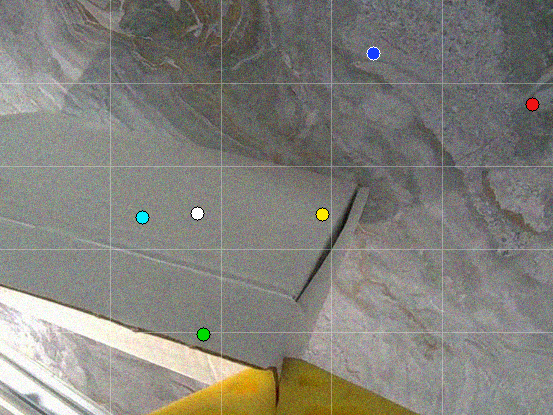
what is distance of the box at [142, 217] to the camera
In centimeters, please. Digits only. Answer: 13.9
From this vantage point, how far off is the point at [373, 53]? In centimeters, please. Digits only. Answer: 20.2
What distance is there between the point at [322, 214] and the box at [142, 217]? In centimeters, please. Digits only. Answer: 7.0
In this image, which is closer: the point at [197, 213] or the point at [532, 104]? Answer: point at [197, 213]
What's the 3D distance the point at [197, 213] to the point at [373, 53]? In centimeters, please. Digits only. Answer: 11.9
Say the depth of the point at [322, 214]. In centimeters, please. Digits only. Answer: 16.9
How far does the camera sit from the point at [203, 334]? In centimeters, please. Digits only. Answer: 9.0
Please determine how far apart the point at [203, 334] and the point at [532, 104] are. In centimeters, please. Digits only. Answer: 17.9
